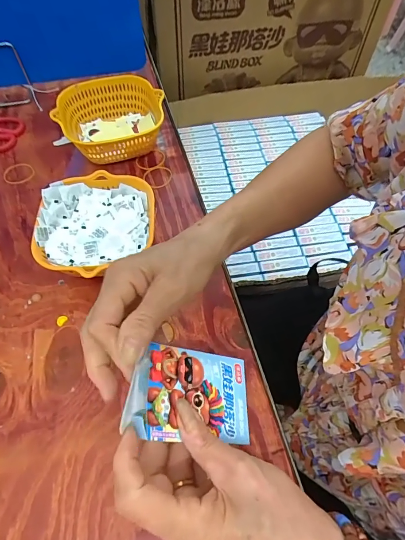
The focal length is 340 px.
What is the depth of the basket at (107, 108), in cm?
52.4
